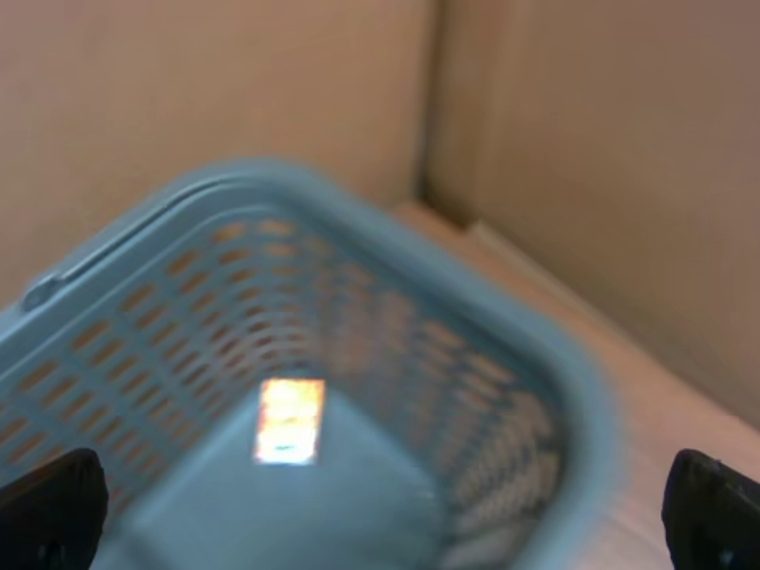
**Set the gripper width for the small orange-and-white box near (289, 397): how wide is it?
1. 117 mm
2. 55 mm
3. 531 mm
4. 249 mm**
2

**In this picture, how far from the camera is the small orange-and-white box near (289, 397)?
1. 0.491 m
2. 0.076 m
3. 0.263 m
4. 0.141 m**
1

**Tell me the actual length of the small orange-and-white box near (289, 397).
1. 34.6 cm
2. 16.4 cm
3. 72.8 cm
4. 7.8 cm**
4

